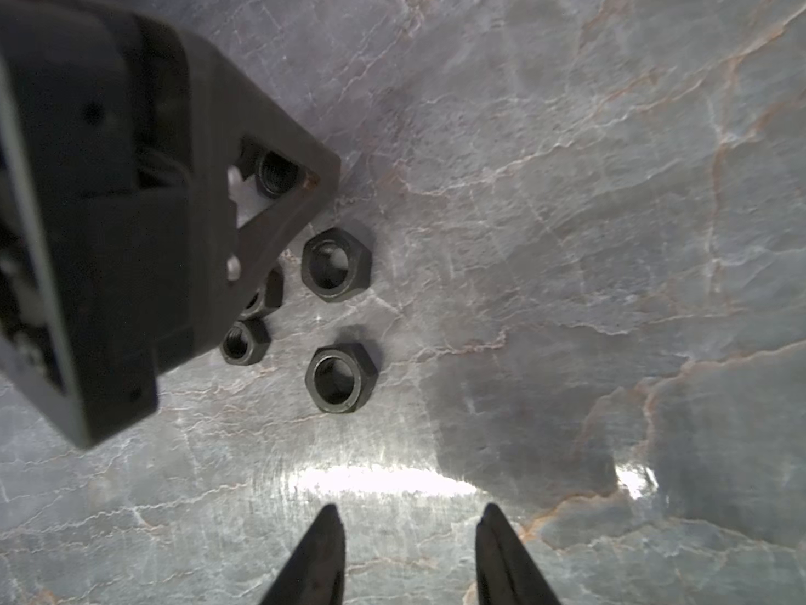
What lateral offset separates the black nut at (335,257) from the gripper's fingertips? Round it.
3 cm left.
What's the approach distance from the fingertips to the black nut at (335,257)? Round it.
8 cm.
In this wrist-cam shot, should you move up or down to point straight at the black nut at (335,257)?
Up.
